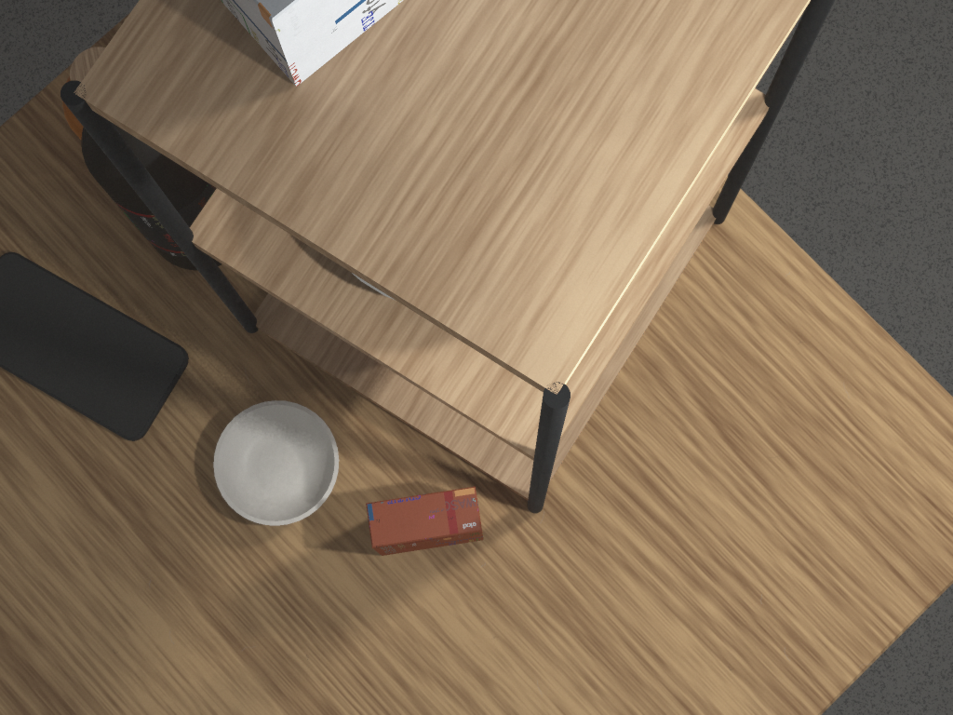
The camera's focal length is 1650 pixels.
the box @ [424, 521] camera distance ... 105.5 centimetres
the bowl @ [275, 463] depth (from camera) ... 114.8 centimetres
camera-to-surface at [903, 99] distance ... 201.1 centimetres
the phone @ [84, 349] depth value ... 116.0 centimetres
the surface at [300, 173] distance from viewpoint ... 67.9 centimetres
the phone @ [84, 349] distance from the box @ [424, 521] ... 28.7 centimetres
